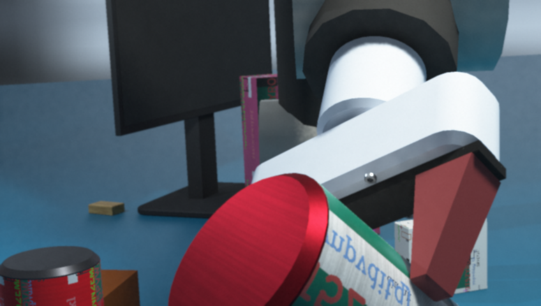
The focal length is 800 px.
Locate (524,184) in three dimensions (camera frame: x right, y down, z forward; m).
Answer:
(0.410, 0.051, 1.301)

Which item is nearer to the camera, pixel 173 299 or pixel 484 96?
pixel 173 299

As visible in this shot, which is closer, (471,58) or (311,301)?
(311,301)

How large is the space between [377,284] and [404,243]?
525 mm

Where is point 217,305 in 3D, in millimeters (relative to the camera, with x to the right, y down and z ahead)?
(-17, 49, 261)

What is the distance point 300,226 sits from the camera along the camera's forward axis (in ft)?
0.835

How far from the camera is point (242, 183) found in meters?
1.369

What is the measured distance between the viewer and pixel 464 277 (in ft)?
2.595

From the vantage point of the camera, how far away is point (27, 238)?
1.092m

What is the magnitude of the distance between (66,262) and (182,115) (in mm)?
659

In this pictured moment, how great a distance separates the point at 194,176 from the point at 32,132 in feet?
4.172

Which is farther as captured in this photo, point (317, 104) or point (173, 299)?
point (317, 104)

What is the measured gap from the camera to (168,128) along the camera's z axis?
2.315m

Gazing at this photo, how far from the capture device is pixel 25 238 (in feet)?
3.585

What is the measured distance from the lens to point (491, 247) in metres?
0.950

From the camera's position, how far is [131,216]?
1199 mm

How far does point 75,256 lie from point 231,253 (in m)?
0.285

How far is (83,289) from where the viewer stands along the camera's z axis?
0.516 m

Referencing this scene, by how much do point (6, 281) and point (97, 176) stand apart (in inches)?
41.80

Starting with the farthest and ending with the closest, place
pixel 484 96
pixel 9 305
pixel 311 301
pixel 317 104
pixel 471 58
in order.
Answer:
1. pixel 317 104
2. pixel 9 305
3. pixel 471 58
4. pixel 484 96
5. pixel 311 301

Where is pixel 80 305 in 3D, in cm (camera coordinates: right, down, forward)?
(-12.2, 9.7, 51.4)

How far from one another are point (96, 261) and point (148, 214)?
0.669m

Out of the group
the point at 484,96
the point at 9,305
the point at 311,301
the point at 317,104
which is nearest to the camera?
the point at 311,301
